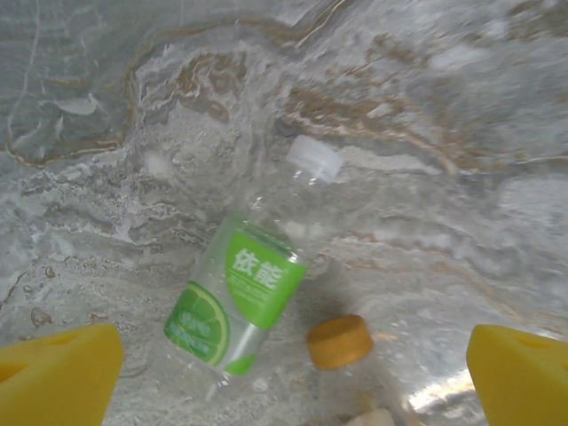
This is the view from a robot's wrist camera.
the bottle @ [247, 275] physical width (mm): 53
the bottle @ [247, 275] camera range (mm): 186
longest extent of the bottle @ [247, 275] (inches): 6.4
